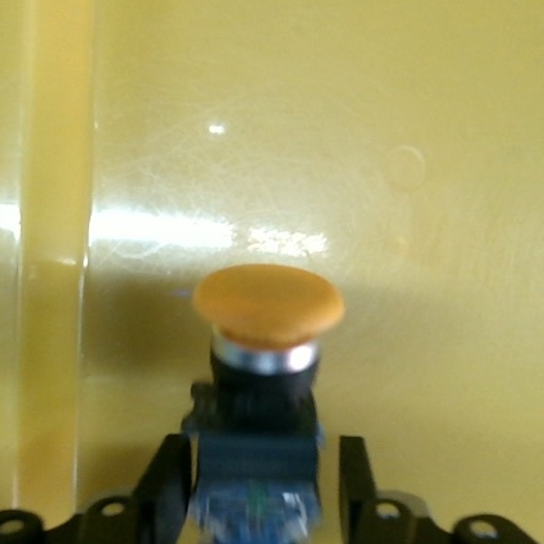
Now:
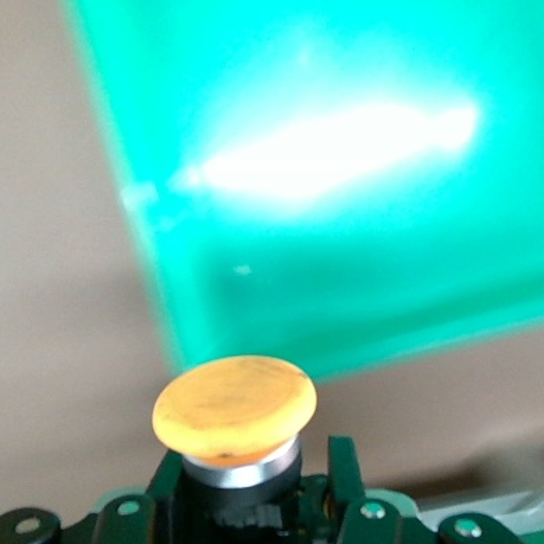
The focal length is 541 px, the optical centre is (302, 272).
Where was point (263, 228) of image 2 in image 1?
out of view
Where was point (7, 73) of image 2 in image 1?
out of view
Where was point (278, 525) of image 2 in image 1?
moved
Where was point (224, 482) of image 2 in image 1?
moved
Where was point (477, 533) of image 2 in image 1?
on the gripper
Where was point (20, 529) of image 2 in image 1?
on the gripper
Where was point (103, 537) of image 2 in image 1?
on the gripper
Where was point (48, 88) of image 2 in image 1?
out of view
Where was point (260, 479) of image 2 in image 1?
moved
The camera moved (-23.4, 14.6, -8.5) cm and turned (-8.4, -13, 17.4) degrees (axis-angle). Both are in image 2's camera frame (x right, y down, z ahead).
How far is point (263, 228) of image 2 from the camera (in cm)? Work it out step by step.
Match in image 1: out of view, so can't triangulate
Estimated depth ≈ 28.7 cm
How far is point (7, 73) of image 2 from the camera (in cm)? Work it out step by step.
Match in image 1: out of view, so can't triangulate
Estimated depth ≈ 27.7 cm
